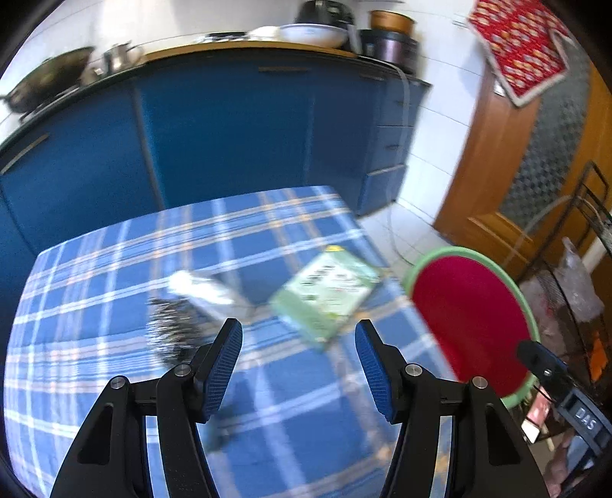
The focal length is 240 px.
<question>Which is nearest the camera out of the wooden door and the green carton?
1) the wooden door
2) the green carton</question>
<answer>2</answer>
<question>3.2 cm of clearance, enough for the green carton?
1) Yes
2) No</question>
<answer>2</answer>
